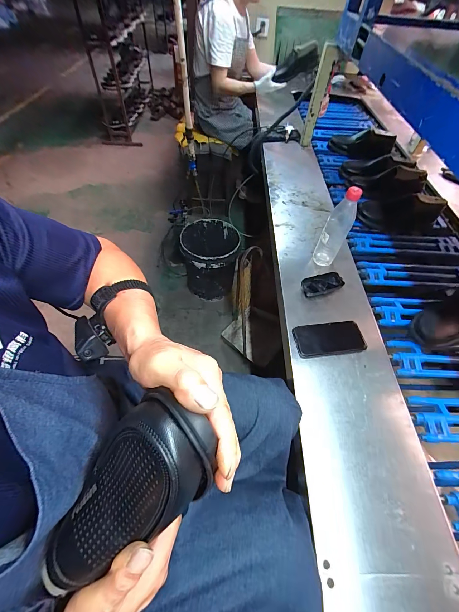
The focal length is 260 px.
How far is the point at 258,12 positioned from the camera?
1.443m

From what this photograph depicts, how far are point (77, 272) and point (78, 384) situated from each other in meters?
0.136

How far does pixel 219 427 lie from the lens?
19.9 cm

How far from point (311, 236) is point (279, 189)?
282 millimetres

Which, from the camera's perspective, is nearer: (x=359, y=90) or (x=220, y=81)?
(x=220, y=81)

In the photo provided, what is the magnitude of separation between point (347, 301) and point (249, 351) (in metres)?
0.728

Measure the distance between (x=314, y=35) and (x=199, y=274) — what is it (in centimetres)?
180.8

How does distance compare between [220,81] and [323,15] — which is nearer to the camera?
[220,81]

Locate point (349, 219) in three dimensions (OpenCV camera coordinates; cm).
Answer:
(29.7, -21.3, 64.7)

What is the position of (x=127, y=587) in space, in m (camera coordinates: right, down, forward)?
(-0.077, 0.214, 0.199)

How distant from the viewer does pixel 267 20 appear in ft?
5.045

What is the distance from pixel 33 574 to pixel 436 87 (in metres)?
0.922

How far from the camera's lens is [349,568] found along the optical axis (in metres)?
0.400

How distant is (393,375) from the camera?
1.890 ft

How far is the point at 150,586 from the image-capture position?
232 mm

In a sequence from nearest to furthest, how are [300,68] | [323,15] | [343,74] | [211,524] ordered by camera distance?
1. [211,524]
2. [300,68]
3. [323,15]
4. [343,74]

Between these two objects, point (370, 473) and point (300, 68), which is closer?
point (370, 473)

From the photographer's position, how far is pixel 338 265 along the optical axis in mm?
774

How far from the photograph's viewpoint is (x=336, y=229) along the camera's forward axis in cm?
67.9

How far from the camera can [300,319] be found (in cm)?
65.0

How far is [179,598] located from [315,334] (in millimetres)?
498

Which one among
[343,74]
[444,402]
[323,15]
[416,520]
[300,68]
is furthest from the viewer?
[343,74]

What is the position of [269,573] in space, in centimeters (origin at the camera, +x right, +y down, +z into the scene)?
(5.3, 35.5, 34.8)
